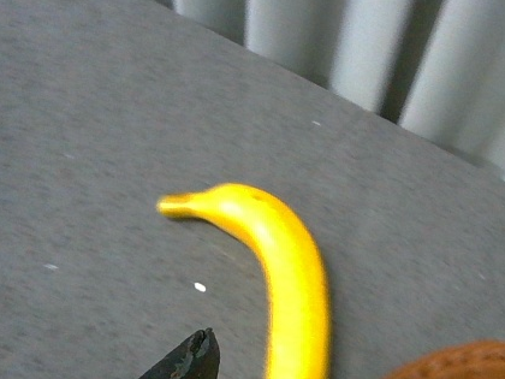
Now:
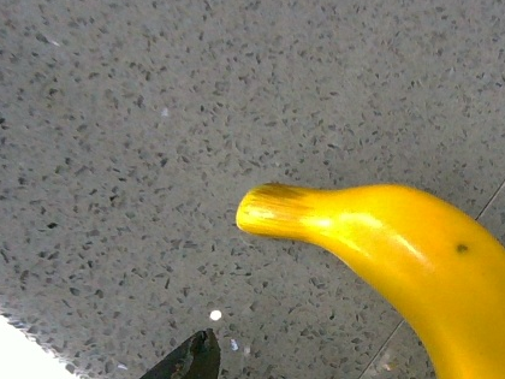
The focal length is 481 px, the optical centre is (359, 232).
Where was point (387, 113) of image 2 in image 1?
[233, 168]
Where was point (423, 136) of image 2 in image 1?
[252, 176]
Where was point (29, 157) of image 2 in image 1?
[58, 200]
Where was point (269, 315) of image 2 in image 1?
[179, 253]
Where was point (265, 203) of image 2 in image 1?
[172, 199]
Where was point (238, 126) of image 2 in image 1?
[159, 180]
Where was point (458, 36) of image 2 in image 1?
[267, 135]
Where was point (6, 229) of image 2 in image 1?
[48, 229]
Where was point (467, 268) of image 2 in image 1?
[260, 204]
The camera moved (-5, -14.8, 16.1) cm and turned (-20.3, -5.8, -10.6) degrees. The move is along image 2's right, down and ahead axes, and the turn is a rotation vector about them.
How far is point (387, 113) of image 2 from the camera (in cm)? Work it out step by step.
In image 1: (233, 168)
Lens distortion: small
Corrected for the turn = (233, 168) rotated by (20.3, 5.8, 10.6) degrees = (304, -39)
Shift in y = -39 - 113 = -152 px
Pixels from centre = -39 - 232 = -271 px
Depth = (focal length * move down - pixels from centre * move ahead) / shift = (481 * (-14.8) - (-271) * 16.1) / (-152) = (-7118.8 - (-4363.1)) / (-152) = -2755.7 / (-152) = 18.1 cm
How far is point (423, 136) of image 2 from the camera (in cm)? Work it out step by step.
In image 1: (252, 176)
Lens distortion: small
Corrected for the turn = (252, 176) rotated by (20.3, 5.8, 10.6) degrees = (323, -26)
Shift in y = -26 - 136 = -162 px
Pixels from centre = -26 - 232 = -258 px
Depth = (focal length * move down - pixels from centre * move ahead) / shift = (481 * (-14.8) - (-258) * 16.1) / (-162) = (-7118.8 - (-4153.8)) / (-162) = -2965 / (-162) = 18.3 cm
